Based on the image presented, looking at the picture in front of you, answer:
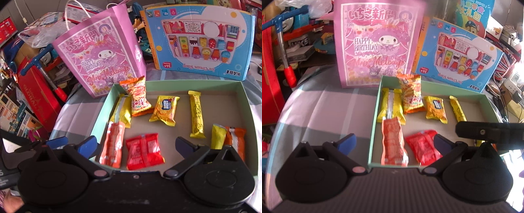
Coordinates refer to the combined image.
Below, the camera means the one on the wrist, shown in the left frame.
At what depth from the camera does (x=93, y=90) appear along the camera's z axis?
16.71 inches

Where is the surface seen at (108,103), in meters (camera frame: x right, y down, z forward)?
(-0.078, -0.015, 0.351)

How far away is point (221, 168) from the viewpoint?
0.162 feet

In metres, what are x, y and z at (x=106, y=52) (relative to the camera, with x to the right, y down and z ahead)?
(-0.082, -0.156, 0.311)

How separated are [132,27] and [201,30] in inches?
8.34

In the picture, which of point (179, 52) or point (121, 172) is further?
point (179, 52)

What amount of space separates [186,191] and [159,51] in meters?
0.41

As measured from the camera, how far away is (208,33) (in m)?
0.24

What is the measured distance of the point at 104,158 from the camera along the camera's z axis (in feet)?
0.93

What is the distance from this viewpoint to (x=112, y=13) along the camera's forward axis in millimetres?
217

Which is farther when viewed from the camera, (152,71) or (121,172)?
(152,71)

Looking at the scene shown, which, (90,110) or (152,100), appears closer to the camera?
(152,100)

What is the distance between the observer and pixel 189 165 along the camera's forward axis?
60 mm

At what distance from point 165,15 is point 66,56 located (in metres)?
0.31

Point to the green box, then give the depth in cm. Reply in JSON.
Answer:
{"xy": [98, 118], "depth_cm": 31.0}

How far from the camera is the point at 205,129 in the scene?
9.81 inches

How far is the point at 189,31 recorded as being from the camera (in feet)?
0.88

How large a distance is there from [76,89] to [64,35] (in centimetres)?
33.0
